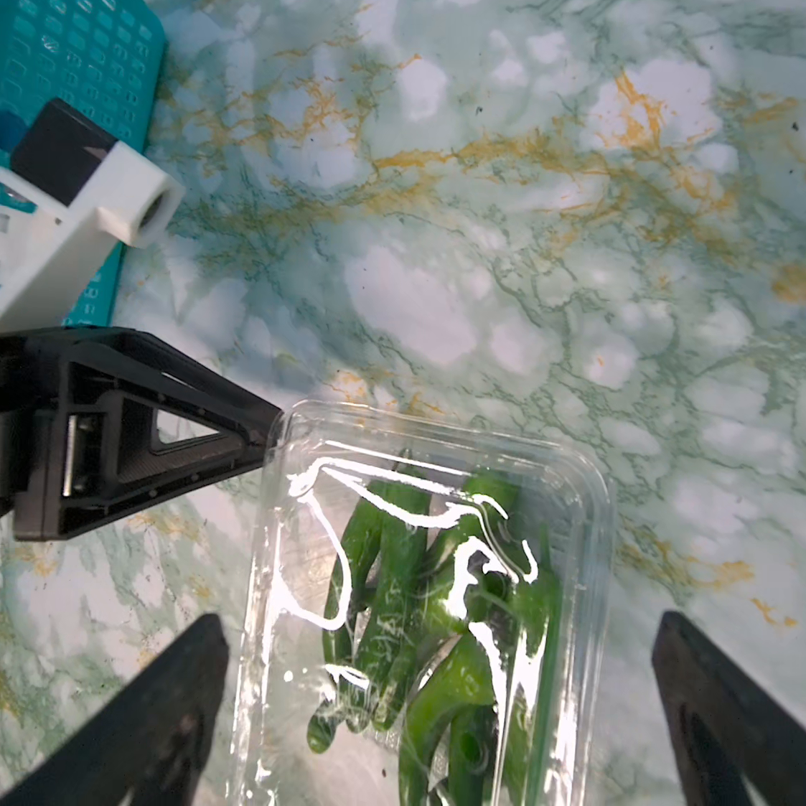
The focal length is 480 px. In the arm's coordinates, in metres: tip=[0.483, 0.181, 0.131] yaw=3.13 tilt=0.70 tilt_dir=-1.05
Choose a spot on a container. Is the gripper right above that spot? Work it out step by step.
Container: at (469, 654)
Spot straight below the gripper: (535, 531)
Error right in the image ~ -0.025 m
Error up in the image ~ -0.046 m
Image right, in the arm's axes = (cos(yaw), sin(yaw)) = (cos(3.13), sin(3.13)) = (-1.000, 0.012)
Image up, in the arm's axes = (-sin(yaw), cos(yaw)) = (-0.012, -1.000)
Move = error right * image right + error up * image up = -0.025 * (-1.000, 0.012) + (-0.046) * (-0.012, -1.000) = (0.026, 0.046) m
New position = tip + move = (0.483, 0.181) + (0.026, 0.046) = (0.509, 0.227) m
Distance to move = sqrt(0.026**2 + 0.046**2) = 0.053 m
Lined up (within 0.02 m)? 0.053 >= 0.02, so no
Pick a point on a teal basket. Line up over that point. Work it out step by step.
Teal basket: at (62, 32)
Spot straight below the gripper: (535, 531)
Error right in the image ~ -0.252 m
Error up in the image ~ 0.249 m
Image right, in the arm's axes = (cos(yaw), sin(yaw)) = (cos(3.13), sin(3.13)) = (-1.000, 0.012)
Image up, in the arm's axes = (-sin(yaw), cos(yaw)) = (-0.012, -1.000)
Move = error right * image right + error up * image up = -0.252 * (-1.000, 0.012) + 0.249 * (-0.012, -1.000) = (0.249, -0.252) m
New position = tip + move = (0.483, 0.181) + (0.249, -0.252) = (0.732, -0.071) m
Distance to move = sqrt(0.249**2 + (-0.252)**2) = 0.354 m
Lined up before moving (within 0.02 m)? 0.354 >= 0.02, so no
